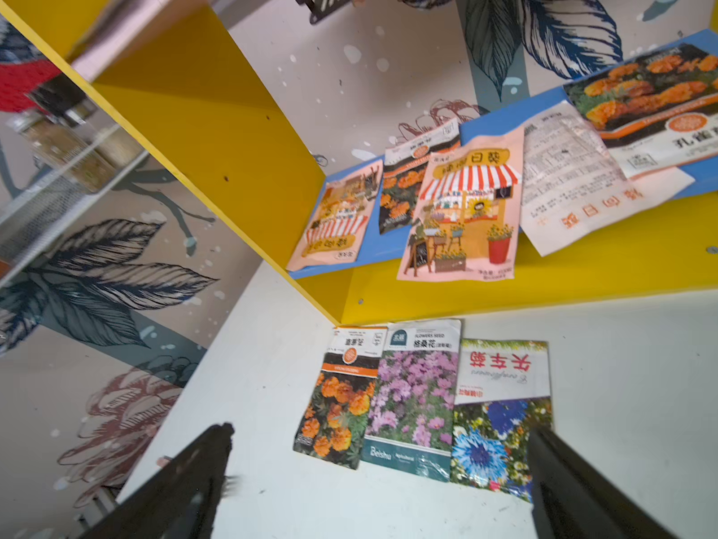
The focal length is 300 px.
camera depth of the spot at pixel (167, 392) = 67 centimetres
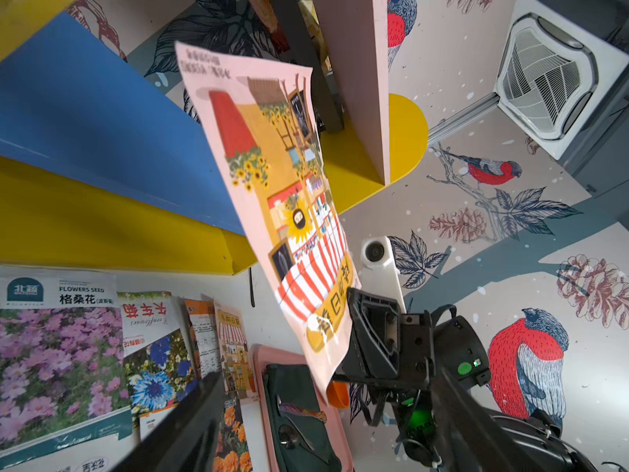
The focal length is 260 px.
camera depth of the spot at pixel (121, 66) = 33 centimetres
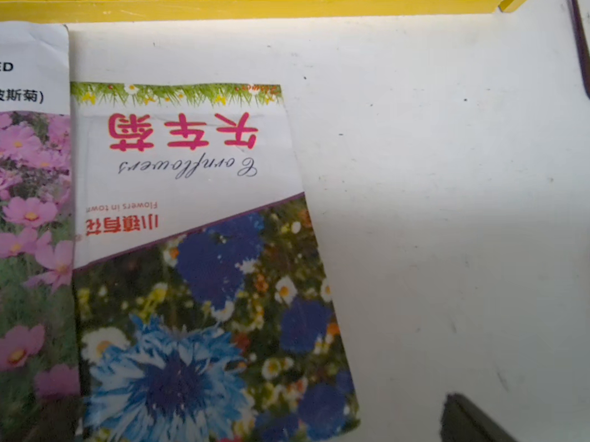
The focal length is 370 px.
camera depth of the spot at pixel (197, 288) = 14 centimetres
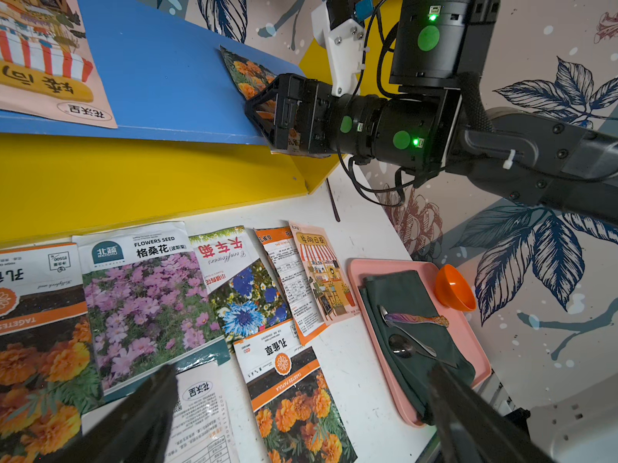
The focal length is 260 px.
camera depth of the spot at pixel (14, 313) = 21 centimetres
